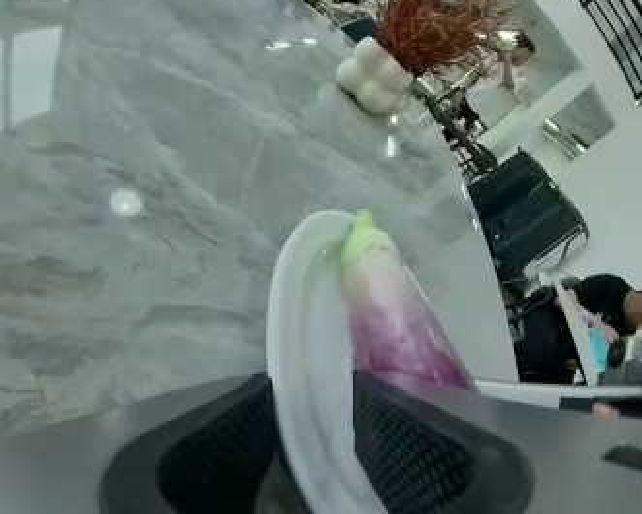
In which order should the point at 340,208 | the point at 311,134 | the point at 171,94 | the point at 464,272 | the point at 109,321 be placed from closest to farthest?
the point at 109,321
the point at 171,94
the point at 340,208
the point at 311,134
the point at 464,272

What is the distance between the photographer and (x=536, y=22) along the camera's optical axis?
8.630ft

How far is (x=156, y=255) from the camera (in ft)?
0.358

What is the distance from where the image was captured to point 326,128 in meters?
0.272

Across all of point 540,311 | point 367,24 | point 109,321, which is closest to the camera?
point 109,321

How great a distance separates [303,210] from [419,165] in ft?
0.985

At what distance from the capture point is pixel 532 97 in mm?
3400

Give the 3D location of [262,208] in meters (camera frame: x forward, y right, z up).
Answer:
(0.161, -0.033, 0.027)

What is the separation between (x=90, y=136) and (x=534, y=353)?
1.555 metres

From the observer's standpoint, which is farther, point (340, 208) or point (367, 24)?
point (367, 24)

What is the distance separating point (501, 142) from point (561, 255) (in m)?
1.887

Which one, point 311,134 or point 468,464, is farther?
point 311,134

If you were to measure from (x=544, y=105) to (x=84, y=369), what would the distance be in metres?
4.807

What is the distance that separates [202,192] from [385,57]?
1.093 ft

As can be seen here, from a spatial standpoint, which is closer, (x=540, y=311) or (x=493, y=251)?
(x=540, y=311)

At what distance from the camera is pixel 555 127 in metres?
3.601

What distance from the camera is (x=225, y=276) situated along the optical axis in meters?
0.125

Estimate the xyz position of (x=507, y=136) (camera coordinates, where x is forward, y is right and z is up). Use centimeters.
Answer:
(352.1, 262.4, 164.6)

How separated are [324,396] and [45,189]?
14.9 cm

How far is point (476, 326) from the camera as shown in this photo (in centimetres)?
26.2

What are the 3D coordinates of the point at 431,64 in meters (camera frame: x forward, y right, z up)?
(0.323, 0.146, 0.247)

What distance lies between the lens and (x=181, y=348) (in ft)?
0.324

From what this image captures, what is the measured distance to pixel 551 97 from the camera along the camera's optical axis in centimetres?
301.8
